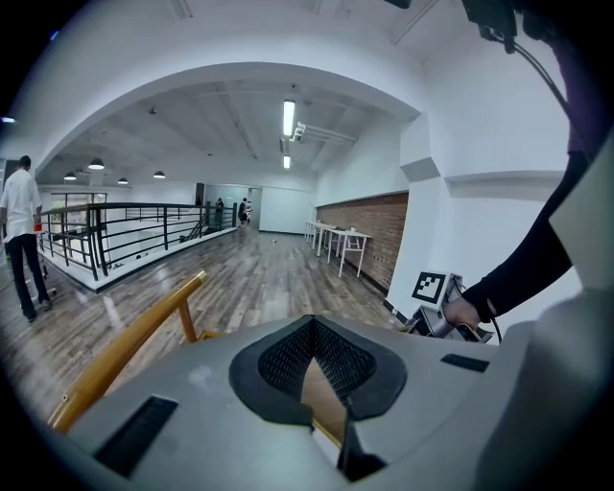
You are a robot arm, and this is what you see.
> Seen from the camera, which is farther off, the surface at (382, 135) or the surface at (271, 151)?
the surface at (271, 151)
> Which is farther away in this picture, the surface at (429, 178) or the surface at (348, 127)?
the surface at (348, 127)
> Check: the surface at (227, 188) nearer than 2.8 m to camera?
no
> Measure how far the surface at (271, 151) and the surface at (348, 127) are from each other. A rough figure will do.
3.1 m
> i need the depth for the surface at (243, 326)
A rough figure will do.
1.1 m
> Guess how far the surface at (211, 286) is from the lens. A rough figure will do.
1.6 m
